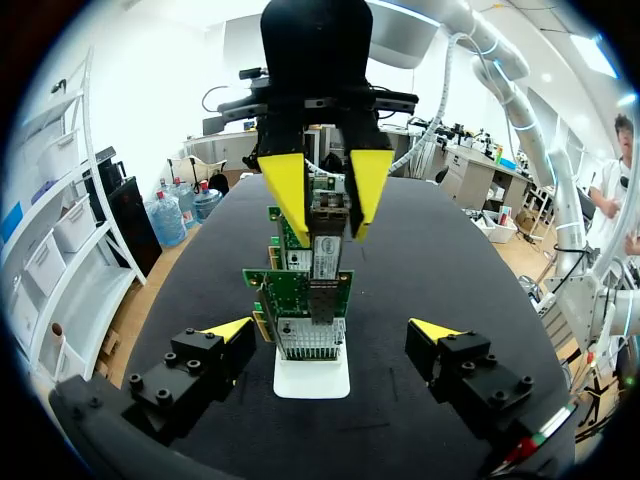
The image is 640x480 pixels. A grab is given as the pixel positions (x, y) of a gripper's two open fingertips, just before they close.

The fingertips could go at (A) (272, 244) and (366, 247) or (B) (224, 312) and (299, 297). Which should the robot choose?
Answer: A

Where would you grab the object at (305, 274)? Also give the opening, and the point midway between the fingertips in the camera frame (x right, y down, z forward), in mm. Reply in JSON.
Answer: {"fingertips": [[271, 257], [370, 262]], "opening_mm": 51, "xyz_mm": [-5, 8, 107]}

